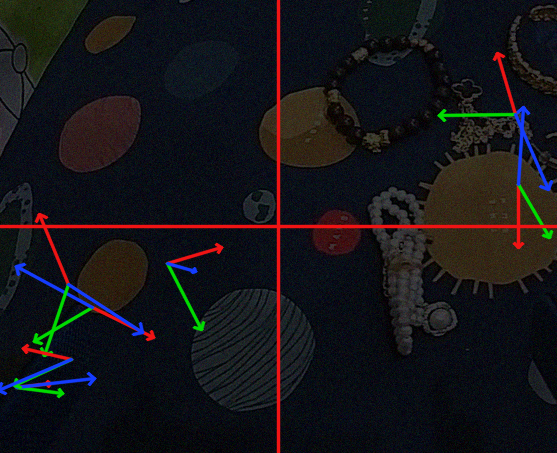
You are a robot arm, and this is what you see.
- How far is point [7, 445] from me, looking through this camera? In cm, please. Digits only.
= 7.8
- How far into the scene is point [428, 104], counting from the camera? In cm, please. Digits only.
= 23.0
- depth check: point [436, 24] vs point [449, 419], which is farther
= point [436, 24]
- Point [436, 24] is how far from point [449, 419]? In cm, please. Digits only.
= 19.5
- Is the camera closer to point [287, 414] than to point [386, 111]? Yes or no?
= Yes.
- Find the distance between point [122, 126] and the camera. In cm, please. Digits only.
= 25.8
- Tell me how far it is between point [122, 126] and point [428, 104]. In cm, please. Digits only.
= 15.1
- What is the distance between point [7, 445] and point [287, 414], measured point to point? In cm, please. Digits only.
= 12.1
